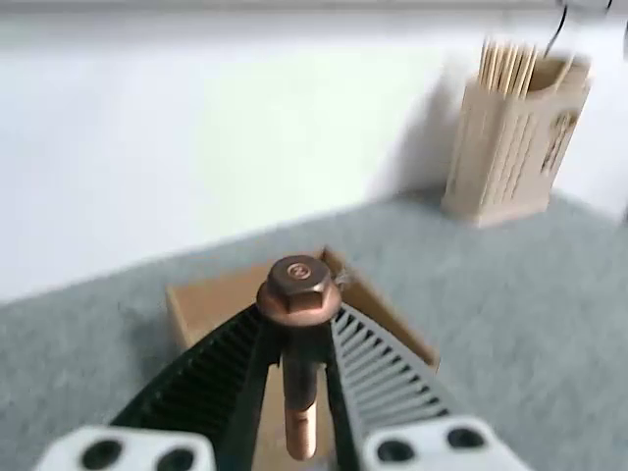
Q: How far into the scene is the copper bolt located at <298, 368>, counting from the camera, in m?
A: 0.117
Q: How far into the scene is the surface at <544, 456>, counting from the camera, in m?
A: 0.302
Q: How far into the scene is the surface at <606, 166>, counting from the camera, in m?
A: 0.827
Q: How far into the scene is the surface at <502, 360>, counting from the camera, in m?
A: 0.373
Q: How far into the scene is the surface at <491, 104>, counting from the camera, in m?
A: 0.486
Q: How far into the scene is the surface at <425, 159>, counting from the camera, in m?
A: 0.613
